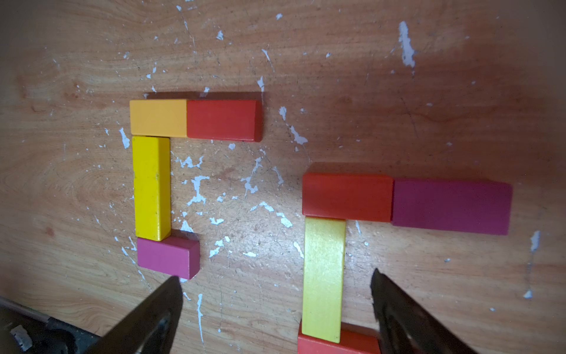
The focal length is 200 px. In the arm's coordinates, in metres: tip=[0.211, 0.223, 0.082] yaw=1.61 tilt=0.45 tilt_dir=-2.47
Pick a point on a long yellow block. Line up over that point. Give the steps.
Long yellow block: at (325, 231)
Where the gripper would land: (302, 231)
Gap right in the picture ≈ 0.019 m
Gap up in the picture ≈ 0.006 m
Picture right, in the arm's axes = (cos(yaw), sin(yaw)) = (cos(1.61), sin(1.61)) = (-0.039, 0.999)
Picture up, in the arm's axes = (-sin(yaw), cos(yaw)) = (-0.999, -0.039)
Move = gap right * picture right + gap up * picture up = 0.019 * (-0.039, 0.999) + 0.006 * (-0.999, -0.039) = (-0.007, 0.019) m
Target = tip + move = (0.211, 0.223) + (-0.007, 0.019) = (0.204, 0.242) m
Distance to move = sqrt((-0.007)^2 + 0.019^2) = 0.02025 m
Lined up to begin with (within 0.02 m)? 0.02025 >= 0.02, so no
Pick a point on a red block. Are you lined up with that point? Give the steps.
Red block: at (221, 119)
Where the gripper would land: (302, 231)
Gap right in the picture ≈ -0.063 m
Gap up in the picture ≈ 0.083 m
Picture right, in the arm's axes = (cos(yaw), sin(yaw)) = (cos(1.61), sin(1.61)) = (-0.039, 0.999)
Picture up, in the arm's axes = (-sin(yaw), cos(yaw)) = (-0.999, -0.039)
Move = gap right * picture right + gap up * picture up = -0.063 * (-0.039, 0.999) + 0.083 * (-0.999, -0.039) = (-0.080, -0.066) m
Target = tip + move = (0.211, 0.223) + (-0.080, -0.066) = (0.131, 0.157) m
Distance to move = sqrt((-0.080)^2 + (-0.066)^2) = 0.104 m
Lined up (within 0.02 m)? 0.104 >= 0.02, so no
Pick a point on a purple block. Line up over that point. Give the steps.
Purple block: at (435, 204)
Where the gripper would land: (302, 231)
Gap right in the picture ≈ 0.084 m
Gap up in the picture ≈ 0.031 m
Picture right, in the arm's axes = (cos(yaw), sin(yaw)) = (cos(1.61), sin(1.61)) = (-0.039, 0.999)
Picture up, in the arm's axes = (-sin(yaw), cos(yaw)) = (-0.999, -0.039)
Move = gap right * picture right + gap up * picture up = 0.084 * (-0.039, 0.999) + 0.031 * (-0.999, -0.039) = (-0.034, 0.083) m
Target = tip + move = (0.211, 0.223) + (-0.034, 0.083) = (0.177, 0.306) m
Distance to move = sqrt((-0.034)^2 + 0.083^2) = 0.090 m
Lined up to begin with (within 0.02 m)? 0.090 >= 0.02, so no
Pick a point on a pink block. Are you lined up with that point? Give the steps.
Pink block: at (172, 256)
Where the gripper would land: (302, 231)
Gap right in the picture ≈ -0.117 m
Gap up in the picture ≈ -0.031 m
Picture right, in the arm's axes = (cos(yaw), sin(yaw)) = (cos(1.61), sin(1.61)) = (-0.039, 0.999)
Picture up, in the arm's axes = (-sin(yaw), cos(yaw)) = (-0.999, -0.039)
Move = gap right * picture right + gap up * picture up = -0.117 * (-0.039, 0.999) + (-0.031) * (-0.999, -0.039) = (0.036, -0.116) m
Target = tip + move = (0.211, 0.223) + (0.036, -0.116) = (0.247, 0.107) m
Distance to move = sqrt(0.036^2 + (-0.116)^2) = 0.121 m
Lined up (within 0.02 m)? 0.121 >= 0.02, so no
